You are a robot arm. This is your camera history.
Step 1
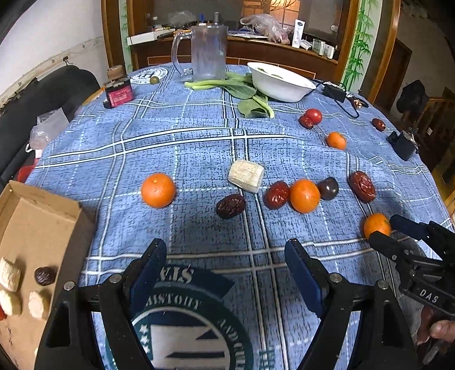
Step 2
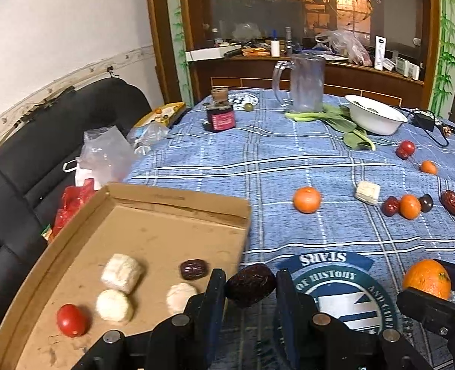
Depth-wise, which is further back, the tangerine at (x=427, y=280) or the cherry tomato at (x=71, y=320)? It's the cherry tomato.
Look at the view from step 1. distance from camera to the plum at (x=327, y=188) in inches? Around 6.9 in.
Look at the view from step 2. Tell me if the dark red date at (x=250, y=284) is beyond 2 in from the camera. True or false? True
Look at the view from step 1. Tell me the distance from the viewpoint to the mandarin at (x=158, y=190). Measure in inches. It's about 6.1 in away.
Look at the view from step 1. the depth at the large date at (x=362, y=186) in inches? The camera is 7.1 in from the large date at (x=362, y=186).
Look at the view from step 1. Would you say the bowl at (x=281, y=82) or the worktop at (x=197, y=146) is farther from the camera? It's the bowl.
